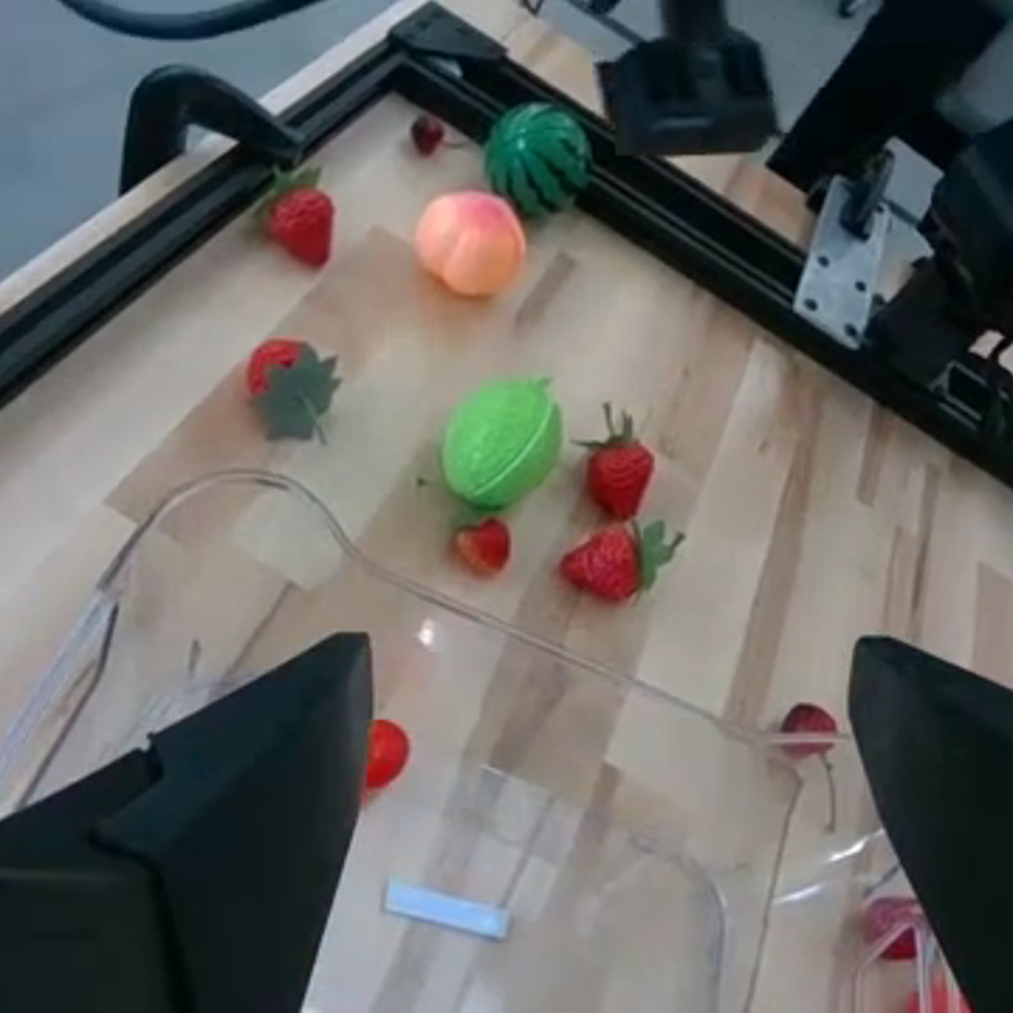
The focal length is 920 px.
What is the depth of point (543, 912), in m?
0.329
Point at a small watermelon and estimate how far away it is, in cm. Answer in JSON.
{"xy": [540, 162], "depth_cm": 51.0}
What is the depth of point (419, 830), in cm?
32.7
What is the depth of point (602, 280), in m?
0.540
